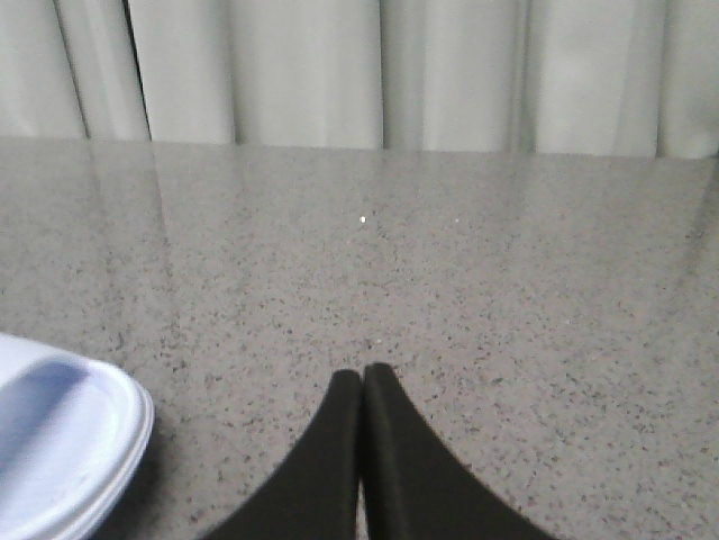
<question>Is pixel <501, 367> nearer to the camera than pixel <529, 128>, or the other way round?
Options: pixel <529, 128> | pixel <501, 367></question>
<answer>pixel <501, 367></answer>
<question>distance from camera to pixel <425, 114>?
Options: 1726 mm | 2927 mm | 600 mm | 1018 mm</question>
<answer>600 mm</answer>
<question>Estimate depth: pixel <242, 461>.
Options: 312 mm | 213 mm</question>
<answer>213 mm</answer>
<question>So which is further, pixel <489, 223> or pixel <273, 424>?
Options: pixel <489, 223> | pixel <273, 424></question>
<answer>pixel <489, 223></answer>
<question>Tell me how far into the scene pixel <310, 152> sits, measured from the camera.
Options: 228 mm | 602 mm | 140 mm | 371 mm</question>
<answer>602 mm</answer>
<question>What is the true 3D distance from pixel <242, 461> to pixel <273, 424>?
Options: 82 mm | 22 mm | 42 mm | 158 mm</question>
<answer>22 mm</answer>
